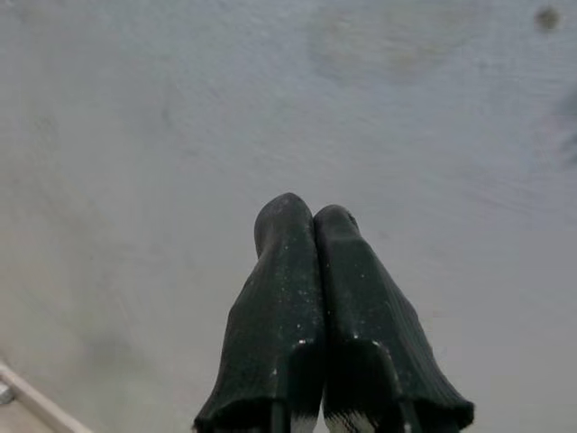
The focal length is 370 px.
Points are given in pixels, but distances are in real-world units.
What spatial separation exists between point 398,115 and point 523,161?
0.060 m

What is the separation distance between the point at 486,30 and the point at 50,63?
0.293 metres

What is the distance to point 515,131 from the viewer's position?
6.28 inches

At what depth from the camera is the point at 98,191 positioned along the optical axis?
32.1 centimetres

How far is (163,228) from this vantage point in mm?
299

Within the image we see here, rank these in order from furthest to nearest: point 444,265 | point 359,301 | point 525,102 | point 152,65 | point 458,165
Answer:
point 152,65, point 444,265, point 458,165, point 525,102, point 359,301

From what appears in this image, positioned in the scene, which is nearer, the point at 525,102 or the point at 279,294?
the point at 279,294

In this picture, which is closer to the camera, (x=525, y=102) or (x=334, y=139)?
(x=525, y=102)

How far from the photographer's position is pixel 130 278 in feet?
1.179

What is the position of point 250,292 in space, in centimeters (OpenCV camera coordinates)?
(-0.7, 1.5, 6.5)

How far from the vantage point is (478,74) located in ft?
0.514

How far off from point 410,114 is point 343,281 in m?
0.136

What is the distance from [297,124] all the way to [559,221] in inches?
5.38

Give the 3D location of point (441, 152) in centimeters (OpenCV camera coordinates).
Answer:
(7.5, -2.8, 17.8)

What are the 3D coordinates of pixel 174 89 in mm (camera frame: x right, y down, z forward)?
(-73, -78, 235)

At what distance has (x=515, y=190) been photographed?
0.170m

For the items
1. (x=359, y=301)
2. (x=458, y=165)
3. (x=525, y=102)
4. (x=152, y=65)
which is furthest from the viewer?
(x=152, y=65)

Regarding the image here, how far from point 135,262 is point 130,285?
39mm

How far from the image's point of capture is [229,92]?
0.217 meters

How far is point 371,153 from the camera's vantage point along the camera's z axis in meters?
0.194

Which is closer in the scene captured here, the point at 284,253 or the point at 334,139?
the point at 284,253

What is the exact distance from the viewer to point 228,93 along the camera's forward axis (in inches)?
8.57

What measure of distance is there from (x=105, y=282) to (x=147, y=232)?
0.388 ft
